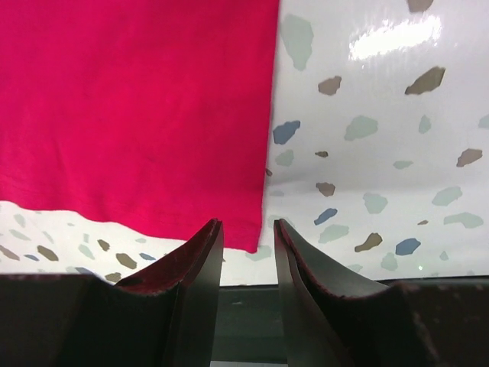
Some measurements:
Looking at the image, how far left or right of the fingertips is the crimson cloth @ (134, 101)?
The arm's lateral step to align the jaws with the crimson cloth is 2 inches left.

If the end effector travels 3.7 inches straight along where it's pointed, does it stop short of the crimson cloth? Yes or no?
no

